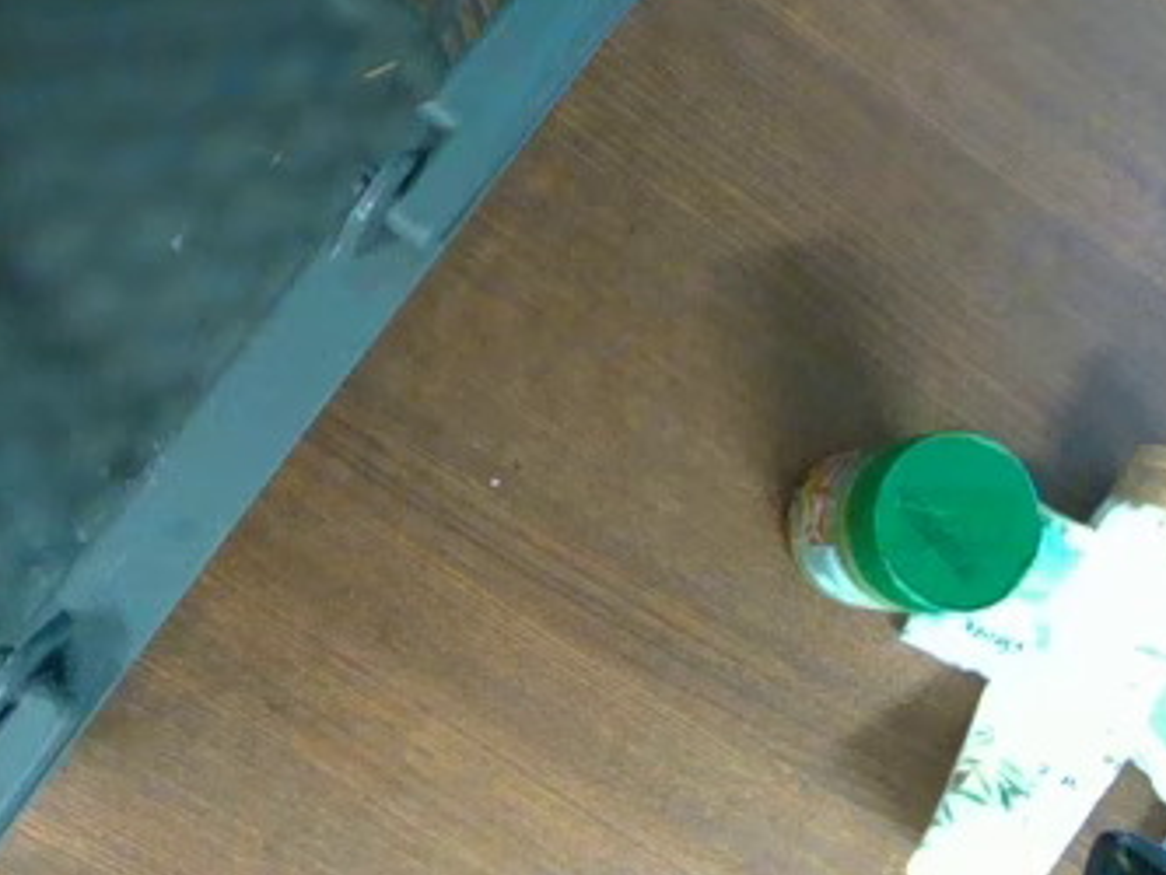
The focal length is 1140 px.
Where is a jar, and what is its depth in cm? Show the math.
Pixel: (919, 519)
Opposite edges: (789, 521), (1041, 521)
Size in pixels = 1041 − 789 = 252 px
Physical size ≈ 9.5 cm
Distance from the camera = focal length × physical size / size in pixels = 1140 × 9.5 / 252 = 43.0 cm
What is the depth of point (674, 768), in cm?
47.2
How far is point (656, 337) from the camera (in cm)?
48.0
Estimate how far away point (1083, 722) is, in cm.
45.6
